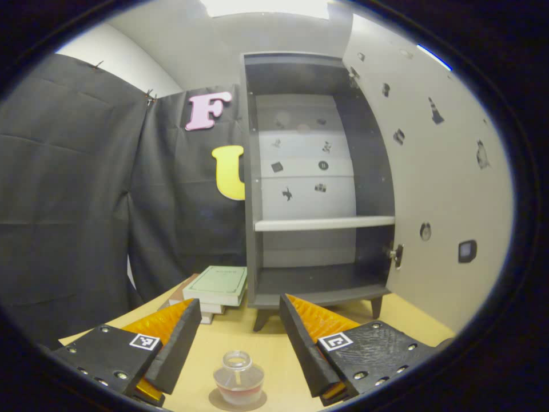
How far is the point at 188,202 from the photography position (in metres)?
0.832

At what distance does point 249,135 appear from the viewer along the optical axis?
36.9cm

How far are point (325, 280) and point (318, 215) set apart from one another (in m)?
0.273

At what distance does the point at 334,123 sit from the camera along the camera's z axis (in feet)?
2.277

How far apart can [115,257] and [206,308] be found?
0.637 metres

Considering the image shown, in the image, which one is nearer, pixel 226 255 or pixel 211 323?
pixel 211 323

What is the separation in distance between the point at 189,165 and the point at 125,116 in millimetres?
647

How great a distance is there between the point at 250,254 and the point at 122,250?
815 millimetres

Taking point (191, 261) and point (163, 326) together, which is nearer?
point (163, 326)

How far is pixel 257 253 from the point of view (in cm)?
40.5

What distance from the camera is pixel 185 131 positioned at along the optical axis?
899 millimetres

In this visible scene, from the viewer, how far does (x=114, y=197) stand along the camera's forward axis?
2.233 ft

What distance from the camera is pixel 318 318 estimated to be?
0.329ft

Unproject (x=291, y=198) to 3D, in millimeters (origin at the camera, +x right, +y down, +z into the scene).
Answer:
(64, -33, 679)

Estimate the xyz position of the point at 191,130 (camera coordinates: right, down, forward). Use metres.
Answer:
(-0.460, -0.512, 0.903)

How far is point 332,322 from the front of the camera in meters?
0.093

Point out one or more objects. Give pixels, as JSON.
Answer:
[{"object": "coaster", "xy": [218, 401]}]
